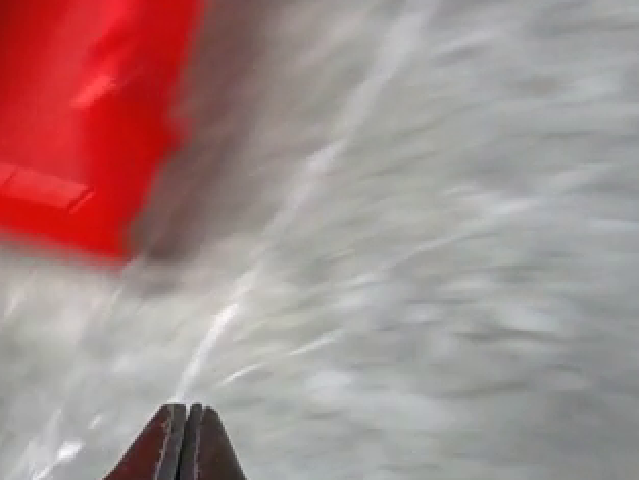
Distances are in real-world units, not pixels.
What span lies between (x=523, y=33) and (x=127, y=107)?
149mm

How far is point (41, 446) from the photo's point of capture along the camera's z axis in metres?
0.287

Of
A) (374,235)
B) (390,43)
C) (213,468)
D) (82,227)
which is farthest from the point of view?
(390,43)

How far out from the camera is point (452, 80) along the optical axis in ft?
1.016

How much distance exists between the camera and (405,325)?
0.286 m

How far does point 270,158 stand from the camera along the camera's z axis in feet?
1.014

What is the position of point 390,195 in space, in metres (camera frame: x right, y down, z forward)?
(0.025, -0.016, 0.300)

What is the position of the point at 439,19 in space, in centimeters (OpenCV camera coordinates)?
(4.4, -8.1, 31.7)

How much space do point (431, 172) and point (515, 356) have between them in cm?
7.2

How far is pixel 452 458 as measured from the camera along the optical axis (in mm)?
272

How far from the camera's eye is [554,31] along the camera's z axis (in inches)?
12.23

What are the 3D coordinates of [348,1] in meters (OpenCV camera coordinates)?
(0.010, -0.091, 0.324)

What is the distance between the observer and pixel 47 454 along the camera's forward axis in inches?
11.26

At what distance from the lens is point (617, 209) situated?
290 millimetres

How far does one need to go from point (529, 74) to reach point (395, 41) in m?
0.050

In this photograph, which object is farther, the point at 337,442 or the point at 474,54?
the point at 474,54

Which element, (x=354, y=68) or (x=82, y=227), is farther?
(x=354, y=68)

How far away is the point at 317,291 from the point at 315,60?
9.1cm

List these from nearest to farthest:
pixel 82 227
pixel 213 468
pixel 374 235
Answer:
pixel 213 468 → pixel 82 227 → pixel 374 235

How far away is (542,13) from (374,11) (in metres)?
0.060

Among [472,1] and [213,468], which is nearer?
[213,468]

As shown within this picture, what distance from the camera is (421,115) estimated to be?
0.307 m

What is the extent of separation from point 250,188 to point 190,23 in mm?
66
